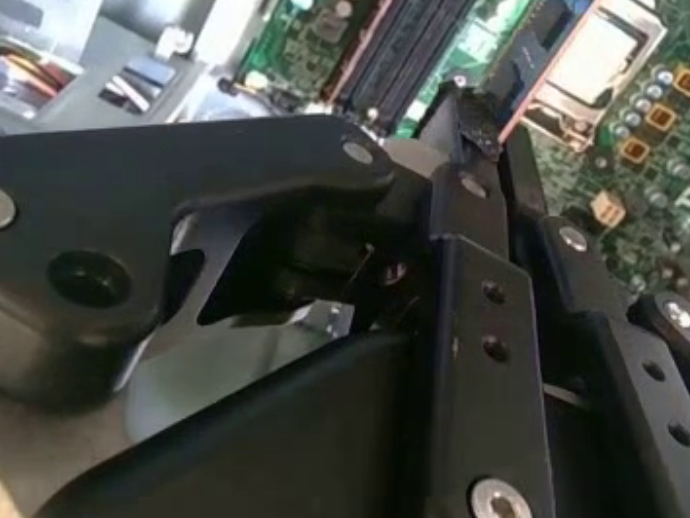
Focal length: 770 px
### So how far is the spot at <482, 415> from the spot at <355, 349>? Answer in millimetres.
18 mm

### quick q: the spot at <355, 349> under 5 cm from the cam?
nope

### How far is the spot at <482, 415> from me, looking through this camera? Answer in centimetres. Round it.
7 cm

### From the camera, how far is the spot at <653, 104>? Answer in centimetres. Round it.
31 cm

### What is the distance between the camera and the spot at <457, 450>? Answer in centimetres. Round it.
7 cm

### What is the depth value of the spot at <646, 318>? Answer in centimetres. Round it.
11 cm

